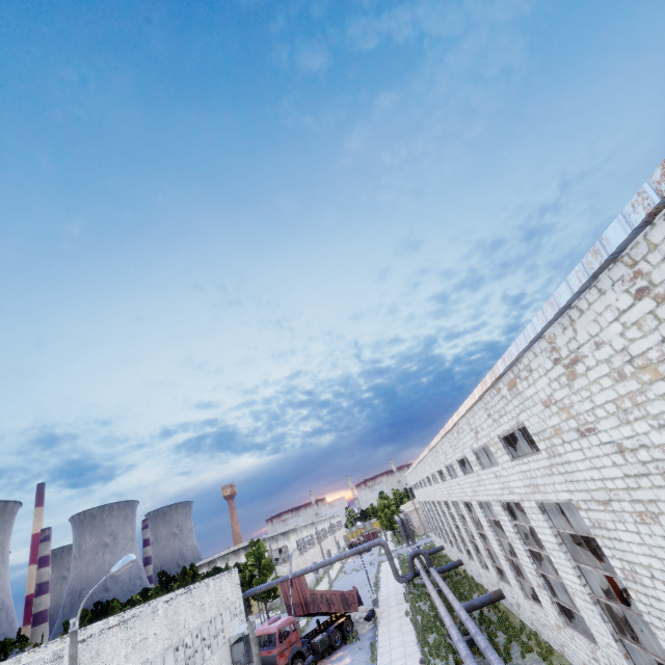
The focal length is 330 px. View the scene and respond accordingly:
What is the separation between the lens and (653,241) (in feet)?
17.0

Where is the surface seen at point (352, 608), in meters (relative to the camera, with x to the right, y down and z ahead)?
(1.81, 24.58, 29.62)

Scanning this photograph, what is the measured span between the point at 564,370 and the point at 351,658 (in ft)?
93.6

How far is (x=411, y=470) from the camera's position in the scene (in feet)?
154

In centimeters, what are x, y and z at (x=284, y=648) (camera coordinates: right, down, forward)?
(-350, 2293, 2409)

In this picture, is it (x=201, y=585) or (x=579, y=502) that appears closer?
(x=579, y=502)

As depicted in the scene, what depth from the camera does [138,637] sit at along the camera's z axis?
21.7 metres

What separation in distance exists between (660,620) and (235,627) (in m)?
37.4

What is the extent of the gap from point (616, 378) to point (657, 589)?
221 inches

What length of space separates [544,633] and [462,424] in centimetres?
1130

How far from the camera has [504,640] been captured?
746 inches

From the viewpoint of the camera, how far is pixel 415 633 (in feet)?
79.1

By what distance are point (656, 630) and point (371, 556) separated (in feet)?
237

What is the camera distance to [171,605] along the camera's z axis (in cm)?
2558

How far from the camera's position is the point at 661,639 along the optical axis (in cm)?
843

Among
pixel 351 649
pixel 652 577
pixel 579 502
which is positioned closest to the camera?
pixel 652 577

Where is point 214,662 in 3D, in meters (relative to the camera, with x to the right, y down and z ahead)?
(-9.90, 27.70, 27.92)

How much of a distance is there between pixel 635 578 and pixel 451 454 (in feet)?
45.9

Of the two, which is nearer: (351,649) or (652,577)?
(652,577)

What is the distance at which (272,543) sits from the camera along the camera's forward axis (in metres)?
57.7

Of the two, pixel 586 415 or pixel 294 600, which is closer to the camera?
pixel 586 415

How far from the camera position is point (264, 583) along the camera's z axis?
129 feet

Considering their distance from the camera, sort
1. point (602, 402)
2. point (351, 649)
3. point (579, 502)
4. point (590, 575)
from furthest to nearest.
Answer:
point (351, 649) > point (590, 575) > point (579, 502) > point (602, 402)
